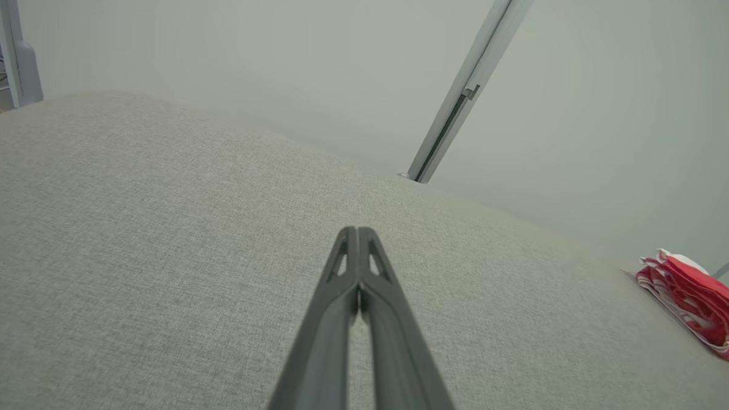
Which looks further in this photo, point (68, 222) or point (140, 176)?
point (140, 176)

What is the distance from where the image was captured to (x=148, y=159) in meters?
0.28

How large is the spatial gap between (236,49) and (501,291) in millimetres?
713

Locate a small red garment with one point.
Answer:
(701, 308)

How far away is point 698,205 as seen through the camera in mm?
795

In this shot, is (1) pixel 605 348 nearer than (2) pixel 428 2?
Yes

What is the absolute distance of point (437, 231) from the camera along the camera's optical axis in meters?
0.35

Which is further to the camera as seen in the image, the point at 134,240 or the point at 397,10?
the point at 397,10

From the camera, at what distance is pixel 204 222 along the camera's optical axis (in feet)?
0.78

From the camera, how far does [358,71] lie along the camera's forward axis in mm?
689

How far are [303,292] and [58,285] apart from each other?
0.14 meters

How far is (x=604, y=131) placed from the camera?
2.344 ft

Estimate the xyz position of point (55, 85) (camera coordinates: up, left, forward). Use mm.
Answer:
(301, 776, 722)

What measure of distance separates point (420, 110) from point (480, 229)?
42.3cm

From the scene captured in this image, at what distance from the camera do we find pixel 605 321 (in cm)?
32.3

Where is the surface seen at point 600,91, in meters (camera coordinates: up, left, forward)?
(0.258, -0.534, 0.668)

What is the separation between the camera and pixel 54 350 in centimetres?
14.1

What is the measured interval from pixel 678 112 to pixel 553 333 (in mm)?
772
